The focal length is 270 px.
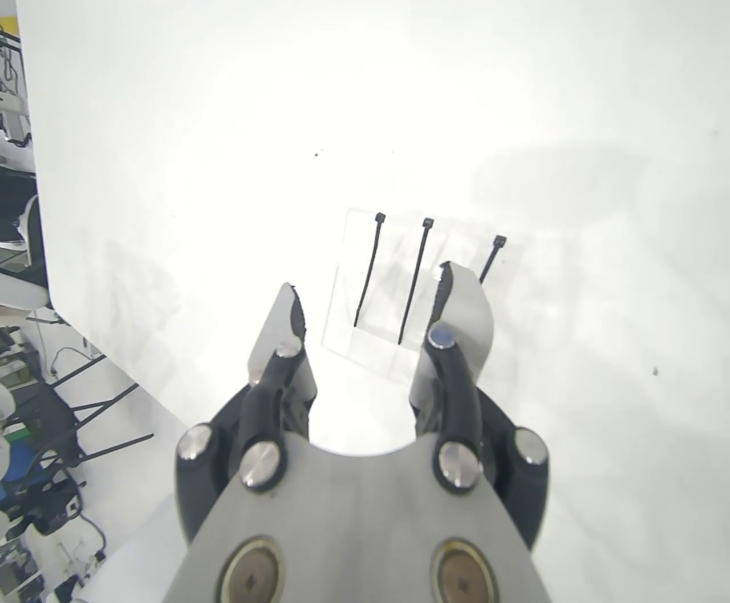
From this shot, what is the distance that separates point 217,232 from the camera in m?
0.26

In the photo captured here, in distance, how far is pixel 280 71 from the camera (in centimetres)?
19.3

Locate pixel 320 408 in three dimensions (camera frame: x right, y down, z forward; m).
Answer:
(-0.045, 0.111, 0.235)

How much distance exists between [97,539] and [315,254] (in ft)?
18.11

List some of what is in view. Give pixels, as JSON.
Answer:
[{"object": "clear holder", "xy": [371, 348]}]

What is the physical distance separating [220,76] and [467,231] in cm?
24.5

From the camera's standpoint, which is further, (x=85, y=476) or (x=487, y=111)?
(x=85, y=476)

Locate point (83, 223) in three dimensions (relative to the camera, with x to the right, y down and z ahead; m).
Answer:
(-0.430, -0.096, 0.375)

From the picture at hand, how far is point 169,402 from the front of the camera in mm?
353

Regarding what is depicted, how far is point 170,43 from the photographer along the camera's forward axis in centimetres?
23.5

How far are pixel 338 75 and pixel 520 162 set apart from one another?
0.438ft

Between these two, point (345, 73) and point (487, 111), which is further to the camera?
point (345, 73)

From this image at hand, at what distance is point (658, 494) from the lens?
14.1 centimetres

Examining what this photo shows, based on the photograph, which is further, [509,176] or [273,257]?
[273,257]

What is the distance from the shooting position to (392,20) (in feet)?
0.51

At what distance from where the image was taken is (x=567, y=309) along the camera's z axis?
14.5cm

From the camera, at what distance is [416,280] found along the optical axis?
0.17 meters

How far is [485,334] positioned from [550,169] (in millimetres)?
116
